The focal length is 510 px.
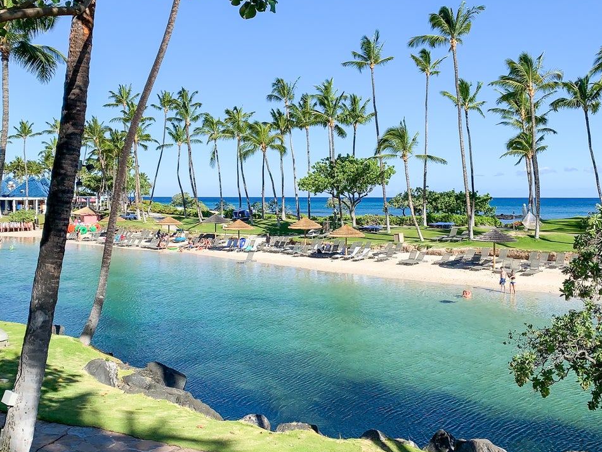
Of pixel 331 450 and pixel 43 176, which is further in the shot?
pixel 43 176

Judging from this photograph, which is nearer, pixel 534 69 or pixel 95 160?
pixel 534 69

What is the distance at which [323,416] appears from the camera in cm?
1068

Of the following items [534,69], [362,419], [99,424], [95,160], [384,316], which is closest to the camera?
[99,424]

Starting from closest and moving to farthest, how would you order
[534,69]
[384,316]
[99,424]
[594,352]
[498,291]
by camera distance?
1. [594,352]
2. [99,424]
3. [384,316]
4. [498,291]
5. [534,69]

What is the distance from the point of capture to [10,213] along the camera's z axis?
187ft

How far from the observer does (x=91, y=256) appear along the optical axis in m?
35.0

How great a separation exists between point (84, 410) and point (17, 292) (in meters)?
17.1

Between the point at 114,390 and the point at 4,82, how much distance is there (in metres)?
10.9

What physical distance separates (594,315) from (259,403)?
7280mm

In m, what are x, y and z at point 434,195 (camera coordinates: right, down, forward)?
(13.99, -3.20, 53.03)

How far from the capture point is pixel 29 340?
4726 mm

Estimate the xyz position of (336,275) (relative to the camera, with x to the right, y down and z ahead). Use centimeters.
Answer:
(191, 265, 2732)

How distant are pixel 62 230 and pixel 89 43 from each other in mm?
1881

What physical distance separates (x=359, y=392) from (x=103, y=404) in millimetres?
5861

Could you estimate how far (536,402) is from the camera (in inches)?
457

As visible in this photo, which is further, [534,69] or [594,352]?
[534,69]

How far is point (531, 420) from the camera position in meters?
10.7

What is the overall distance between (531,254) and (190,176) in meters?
40.0

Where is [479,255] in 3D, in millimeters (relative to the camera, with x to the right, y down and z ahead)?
(9823, 1595, 27865)

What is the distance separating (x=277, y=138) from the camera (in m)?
51.3

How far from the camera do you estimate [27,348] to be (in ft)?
15.5

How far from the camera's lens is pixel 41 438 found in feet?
22.7
